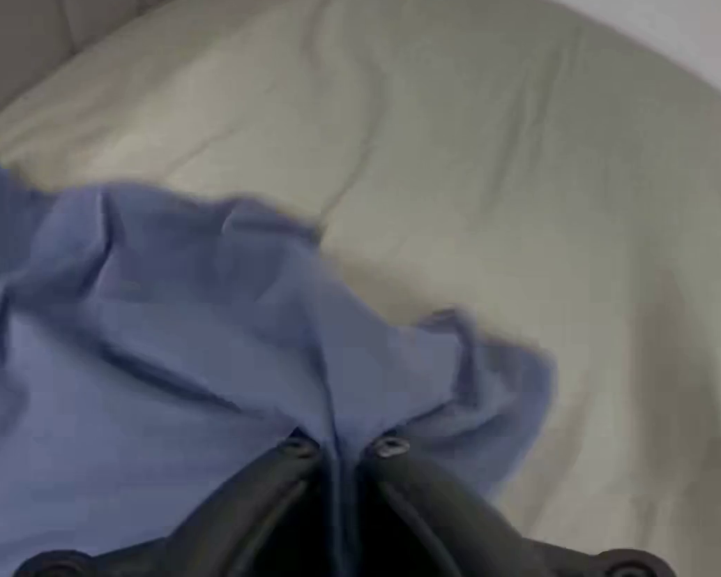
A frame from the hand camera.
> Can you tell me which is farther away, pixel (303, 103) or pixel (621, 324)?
Looks like pixel (303, 103).
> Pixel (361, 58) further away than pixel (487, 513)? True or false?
True
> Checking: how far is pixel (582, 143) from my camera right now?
Estimated at 35.5 cm.
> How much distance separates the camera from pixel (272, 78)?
Maybe 35.0 cm.
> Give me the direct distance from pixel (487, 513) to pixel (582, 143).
I'd say 40.3 cm.
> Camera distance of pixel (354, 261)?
Roughly 24.9 cm.
